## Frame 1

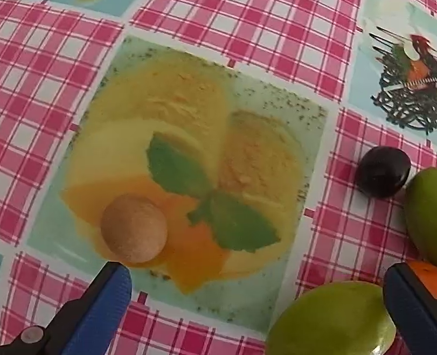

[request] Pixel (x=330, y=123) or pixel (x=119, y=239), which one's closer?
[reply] pixel (x=119, y=239)
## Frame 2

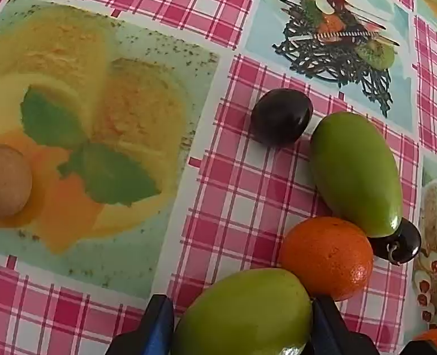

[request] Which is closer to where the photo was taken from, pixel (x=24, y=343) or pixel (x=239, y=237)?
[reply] pixel (x=24, y=343)
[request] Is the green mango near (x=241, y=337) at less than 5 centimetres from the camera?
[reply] No.
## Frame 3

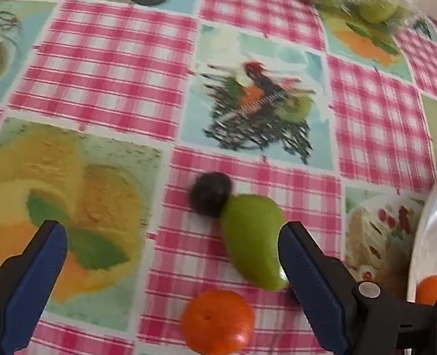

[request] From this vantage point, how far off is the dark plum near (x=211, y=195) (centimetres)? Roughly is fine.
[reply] 18
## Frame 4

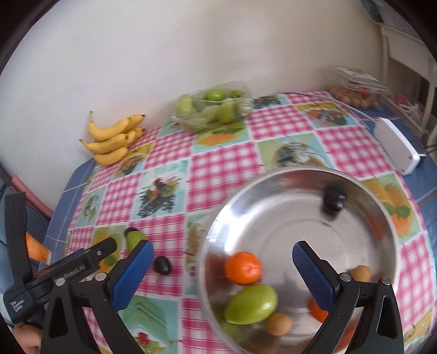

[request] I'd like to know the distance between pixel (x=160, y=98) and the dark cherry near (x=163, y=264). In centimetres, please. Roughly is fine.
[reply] 44
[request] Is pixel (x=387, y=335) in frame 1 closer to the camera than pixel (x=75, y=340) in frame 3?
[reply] Yes.
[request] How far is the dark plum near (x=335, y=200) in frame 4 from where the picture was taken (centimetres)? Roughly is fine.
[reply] 17
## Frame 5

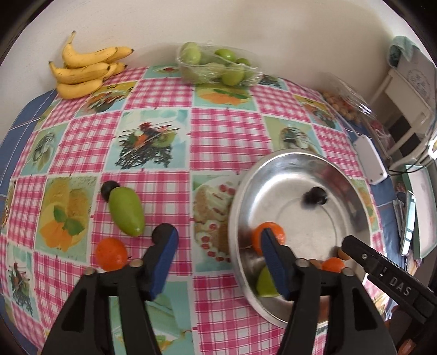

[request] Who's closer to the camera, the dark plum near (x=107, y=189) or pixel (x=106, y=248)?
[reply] pixel (x=106, y=248)
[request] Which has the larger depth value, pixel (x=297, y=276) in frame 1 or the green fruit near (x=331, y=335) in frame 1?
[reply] pixel (x=297, y=276) in frame 1
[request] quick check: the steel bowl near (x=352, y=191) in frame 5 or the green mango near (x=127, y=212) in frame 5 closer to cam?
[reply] green mango
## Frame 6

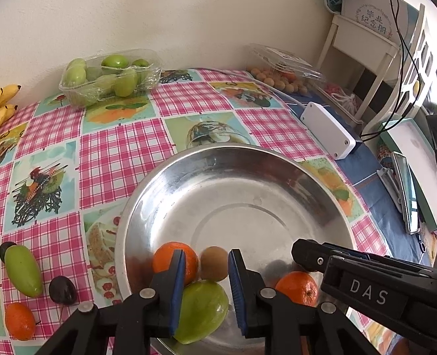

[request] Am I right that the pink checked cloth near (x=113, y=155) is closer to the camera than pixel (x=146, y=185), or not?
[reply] No.
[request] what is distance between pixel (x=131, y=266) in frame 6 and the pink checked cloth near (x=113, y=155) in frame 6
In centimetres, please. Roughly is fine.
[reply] 15
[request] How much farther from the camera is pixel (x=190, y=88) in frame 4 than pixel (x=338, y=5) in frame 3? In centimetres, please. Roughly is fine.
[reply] 10
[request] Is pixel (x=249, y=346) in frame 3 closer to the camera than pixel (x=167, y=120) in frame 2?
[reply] No.
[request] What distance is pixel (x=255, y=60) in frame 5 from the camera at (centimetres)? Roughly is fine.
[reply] 32
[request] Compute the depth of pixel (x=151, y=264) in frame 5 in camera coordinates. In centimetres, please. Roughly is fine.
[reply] 7
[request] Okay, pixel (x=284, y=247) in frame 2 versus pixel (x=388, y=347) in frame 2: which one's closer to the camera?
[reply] pixel (x=284, y=247) in frame 2
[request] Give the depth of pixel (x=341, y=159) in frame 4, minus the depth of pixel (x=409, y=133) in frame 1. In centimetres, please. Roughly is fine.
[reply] 5
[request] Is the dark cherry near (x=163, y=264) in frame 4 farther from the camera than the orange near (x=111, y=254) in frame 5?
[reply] Yes.
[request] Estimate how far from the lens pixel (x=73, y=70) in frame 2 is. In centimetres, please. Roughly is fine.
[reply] 14
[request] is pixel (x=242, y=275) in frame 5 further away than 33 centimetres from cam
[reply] No.
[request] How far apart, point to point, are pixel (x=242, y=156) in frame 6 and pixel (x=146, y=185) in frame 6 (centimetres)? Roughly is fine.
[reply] 11
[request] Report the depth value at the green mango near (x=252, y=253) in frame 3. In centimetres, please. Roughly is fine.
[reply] 16
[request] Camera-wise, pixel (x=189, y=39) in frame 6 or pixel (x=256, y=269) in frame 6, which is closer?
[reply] pixel (x=256, y=269) in frame 6
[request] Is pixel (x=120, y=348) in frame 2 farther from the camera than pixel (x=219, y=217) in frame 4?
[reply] No.
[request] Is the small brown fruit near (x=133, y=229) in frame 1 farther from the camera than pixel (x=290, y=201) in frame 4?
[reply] No.
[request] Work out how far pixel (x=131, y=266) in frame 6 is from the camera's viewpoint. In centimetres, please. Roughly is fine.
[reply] 13
